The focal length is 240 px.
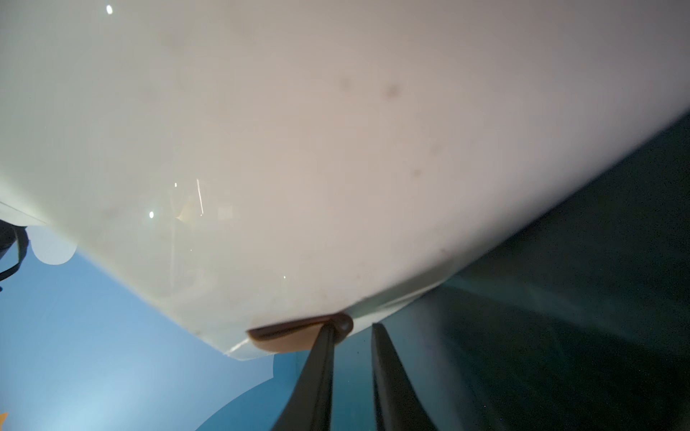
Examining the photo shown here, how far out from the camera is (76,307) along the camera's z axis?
572 millimetres

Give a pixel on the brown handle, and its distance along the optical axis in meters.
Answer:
[287, 336], 0.092 meters

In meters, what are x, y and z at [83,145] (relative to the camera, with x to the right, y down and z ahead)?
(-0.043, -0.009, 0.040)

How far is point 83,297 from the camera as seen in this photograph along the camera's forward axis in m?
0.58

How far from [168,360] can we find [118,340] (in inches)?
4.78

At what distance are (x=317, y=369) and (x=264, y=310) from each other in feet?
0.09

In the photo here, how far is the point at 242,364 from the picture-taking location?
0.66m

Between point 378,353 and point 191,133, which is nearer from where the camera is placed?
point 191,133

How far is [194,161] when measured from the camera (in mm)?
43

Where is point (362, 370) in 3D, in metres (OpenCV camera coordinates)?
(0.011, 0.094, 0.147)

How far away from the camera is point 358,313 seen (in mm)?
98

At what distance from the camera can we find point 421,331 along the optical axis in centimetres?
10.3

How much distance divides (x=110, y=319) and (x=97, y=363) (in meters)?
0.09

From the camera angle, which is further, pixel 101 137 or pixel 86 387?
pixel 86 387

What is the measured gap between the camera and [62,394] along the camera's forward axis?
1.772ft

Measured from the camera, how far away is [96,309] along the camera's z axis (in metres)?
0.58

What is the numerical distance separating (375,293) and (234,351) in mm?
64

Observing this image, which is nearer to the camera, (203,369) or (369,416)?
(369,416)
